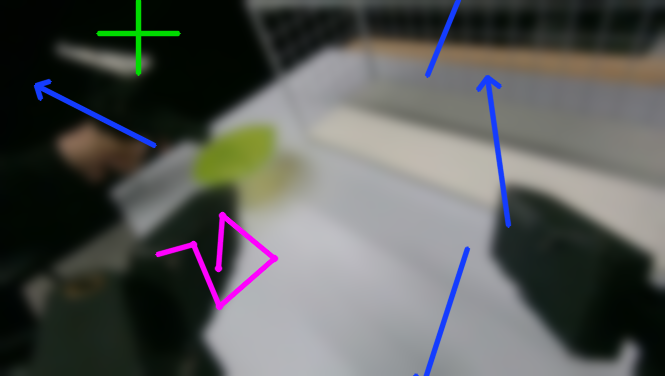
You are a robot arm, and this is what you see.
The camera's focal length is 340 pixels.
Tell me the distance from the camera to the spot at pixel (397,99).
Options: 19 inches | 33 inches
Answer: 19 inches
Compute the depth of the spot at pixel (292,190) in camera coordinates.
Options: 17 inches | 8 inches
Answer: 17 inches
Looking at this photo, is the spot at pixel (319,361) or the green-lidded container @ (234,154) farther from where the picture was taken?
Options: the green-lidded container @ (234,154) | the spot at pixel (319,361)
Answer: the green-lidded container @ (234,154)
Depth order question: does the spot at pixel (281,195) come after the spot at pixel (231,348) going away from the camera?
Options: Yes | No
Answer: Yes
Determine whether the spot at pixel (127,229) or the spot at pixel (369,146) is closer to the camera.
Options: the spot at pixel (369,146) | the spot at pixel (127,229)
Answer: the spot at pixel (369,146)
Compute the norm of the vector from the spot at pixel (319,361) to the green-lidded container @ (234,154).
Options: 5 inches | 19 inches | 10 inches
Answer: 10 inches
